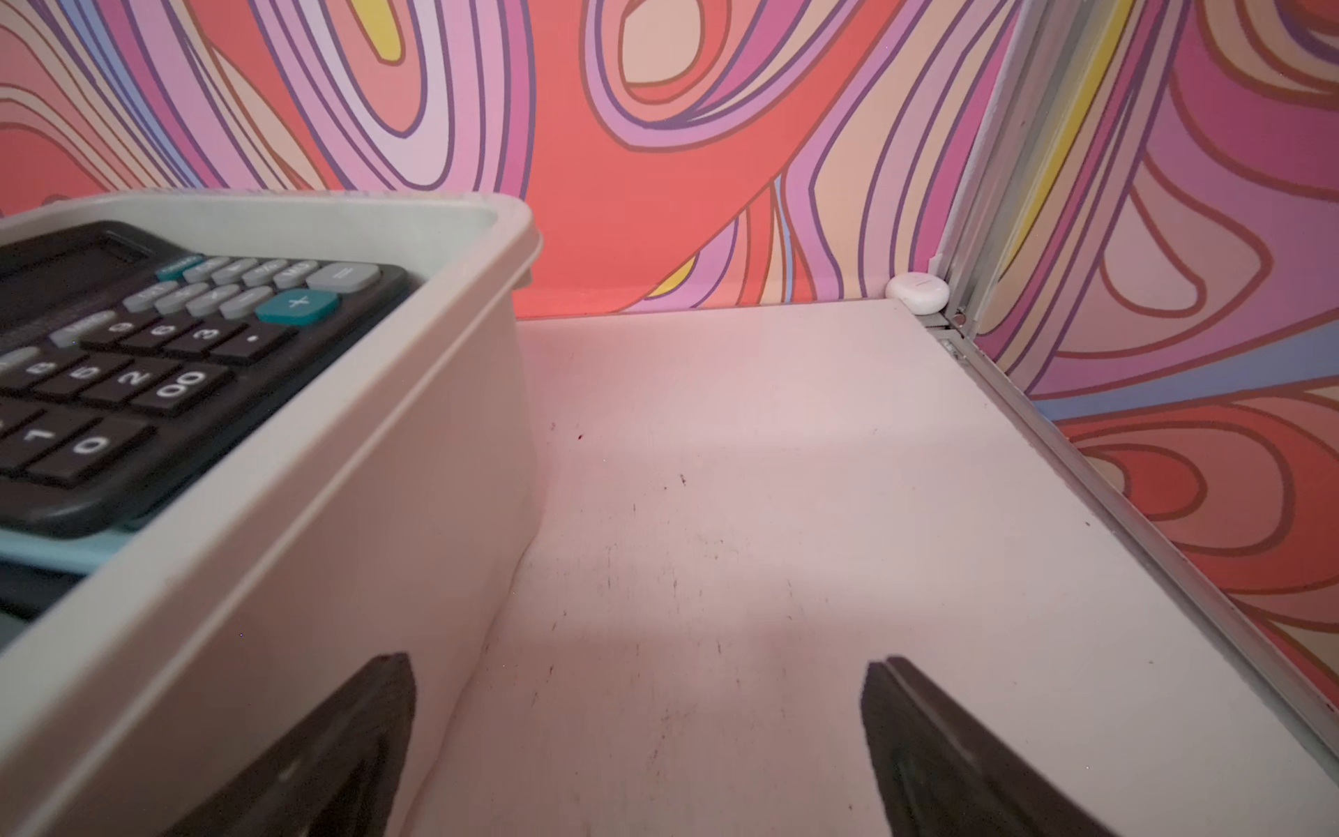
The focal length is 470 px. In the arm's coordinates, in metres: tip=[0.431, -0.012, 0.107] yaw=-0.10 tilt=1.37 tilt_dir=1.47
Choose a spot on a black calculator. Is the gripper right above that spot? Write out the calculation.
Black calculator: at (160, 344)
Spot straight below the gripper: (655, 828)
Error right in the image: about -0.144 m
Error up in the image: about 0.077 m
Image right, in the arm's axes = (cos(yaw), sin(yaw)) = (cos(-0.10), sin(-0.10)) = (0.995, -0.100)
Image up, in the arm's axes = (-sin(yaw), cos(yaw)) = (0.100, 0.995)
Move = error right * image right + error up * image up = -0.144 * (0.995, -0.100) + 0.077 * (0.100, 0.995) = (-0.136, 0.091) m
Target = tip + move = (0.431, -0.012) + (-0.136, 0.091) = (0.295, 0.079) m
Length of the move = sqrt((-0.136)^2 + 0.091^2) = 0.164 m
Lined up (within 0.02 m)? 0.164 >= 0.02, so no
